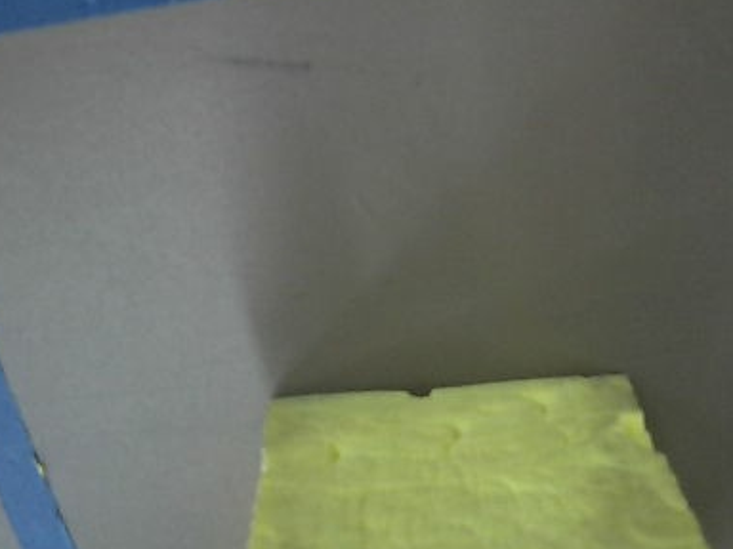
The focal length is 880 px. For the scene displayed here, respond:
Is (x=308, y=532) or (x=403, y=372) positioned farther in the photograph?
(x=403, y=372)

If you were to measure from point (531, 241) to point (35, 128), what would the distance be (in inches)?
3.07

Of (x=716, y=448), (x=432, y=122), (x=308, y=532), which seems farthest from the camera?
(x=716, y=448)

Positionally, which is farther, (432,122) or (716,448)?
(716,448)

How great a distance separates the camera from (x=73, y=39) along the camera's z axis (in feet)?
0.430

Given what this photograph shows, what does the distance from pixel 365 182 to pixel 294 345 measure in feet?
0.103

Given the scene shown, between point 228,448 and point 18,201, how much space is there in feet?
0.180

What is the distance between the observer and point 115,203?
0.463 ft

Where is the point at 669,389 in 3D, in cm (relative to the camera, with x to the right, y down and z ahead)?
(5.3, 2.0, 15.2)

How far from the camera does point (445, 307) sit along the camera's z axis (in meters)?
0.147

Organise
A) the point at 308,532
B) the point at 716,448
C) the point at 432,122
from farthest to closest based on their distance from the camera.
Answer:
the point at 716,448 > the point at 432,122 > the point at 308,532

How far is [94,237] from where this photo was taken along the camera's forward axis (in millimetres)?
143

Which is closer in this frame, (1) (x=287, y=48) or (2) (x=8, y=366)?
(1) (x=287, y=48)

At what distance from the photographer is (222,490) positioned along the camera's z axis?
16.3 cm

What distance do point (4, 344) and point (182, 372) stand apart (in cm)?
3.0

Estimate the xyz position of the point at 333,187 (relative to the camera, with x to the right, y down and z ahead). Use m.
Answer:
(-0.005, -0.013, 0.139)

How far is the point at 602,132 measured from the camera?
0.134 meters

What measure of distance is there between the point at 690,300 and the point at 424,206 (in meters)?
0.047

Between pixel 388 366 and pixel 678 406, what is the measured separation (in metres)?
0.052

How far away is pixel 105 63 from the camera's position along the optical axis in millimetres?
133

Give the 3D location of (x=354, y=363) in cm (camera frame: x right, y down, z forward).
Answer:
(-0.2, 1.5, 15.2)

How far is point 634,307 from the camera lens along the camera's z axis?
146mm

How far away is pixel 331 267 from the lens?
0.474 ft
